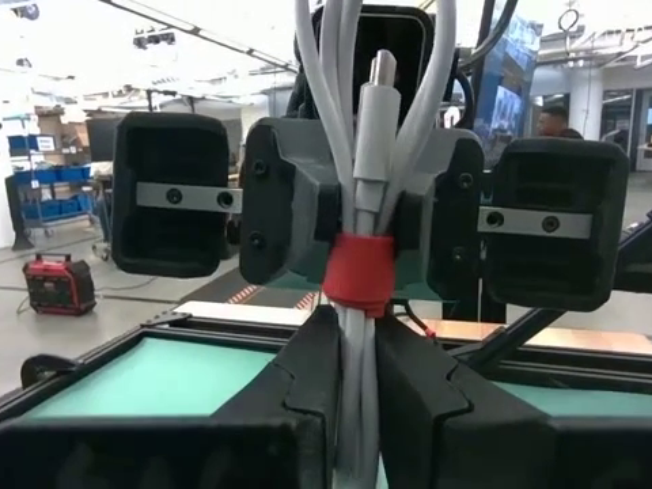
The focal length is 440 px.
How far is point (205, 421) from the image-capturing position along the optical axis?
35mm

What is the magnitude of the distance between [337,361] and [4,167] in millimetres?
6485

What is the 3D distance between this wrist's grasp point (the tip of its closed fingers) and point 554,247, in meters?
0.094

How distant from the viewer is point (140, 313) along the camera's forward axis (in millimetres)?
3507

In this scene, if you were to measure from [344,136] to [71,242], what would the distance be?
6088 mm

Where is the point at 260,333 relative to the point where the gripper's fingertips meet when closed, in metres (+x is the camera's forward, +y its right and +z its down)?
(0.617, -0.117, 0.128)

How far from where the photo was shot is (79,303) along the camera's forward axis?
11.365 ft

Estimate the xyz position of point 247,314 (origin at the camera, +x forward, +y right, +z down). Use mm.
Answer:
(783, -140, 125)

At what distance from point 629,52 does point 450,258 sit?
589.3cm

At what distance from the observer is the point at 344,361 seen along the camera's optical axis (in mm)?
92

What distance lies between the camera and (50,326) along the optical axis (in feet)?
10.730

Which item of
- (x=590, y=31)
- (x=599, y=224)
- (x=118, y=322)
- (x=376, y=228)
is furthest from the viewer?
(x=590, y=31)

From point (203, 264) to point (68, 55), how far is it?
633.8 centimetres

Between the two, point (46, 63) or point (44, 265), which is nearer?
point (44, 265)

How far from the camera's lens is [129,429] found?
34 mm

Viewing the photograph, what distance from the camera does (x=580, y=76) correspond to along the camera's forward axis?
16.101 ft

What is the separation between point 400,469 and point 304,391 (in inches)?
1.25

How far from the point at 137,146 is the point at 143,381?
1.733ft

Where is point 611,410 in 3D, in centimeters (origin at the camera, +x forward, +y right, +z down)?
(50.0, 32.2, 18.8)

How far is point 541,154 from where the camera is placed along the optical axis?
15.1cm

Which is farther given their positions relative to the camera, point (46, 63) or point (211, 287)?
point (46, 63)

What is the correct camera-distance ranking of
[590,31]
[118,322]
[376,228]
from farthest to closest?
[590,31], [118,322], [376,228]

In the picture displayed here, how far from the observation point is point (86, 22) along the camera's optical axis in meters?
5.132

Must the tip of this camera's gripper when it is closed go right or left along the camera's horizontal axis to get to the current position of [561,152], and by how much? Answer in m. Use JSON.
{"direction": "right", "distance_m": 0.073}

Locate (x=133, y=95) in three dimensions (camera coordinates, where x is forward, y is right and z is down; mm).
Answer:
(5556, -2466, -1904)

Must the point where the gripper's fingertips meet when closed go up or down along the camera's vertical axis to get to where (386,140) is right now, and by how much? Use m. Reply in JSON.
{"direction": "up", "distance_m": 0.043}

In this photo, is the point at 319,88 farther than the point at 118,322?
No
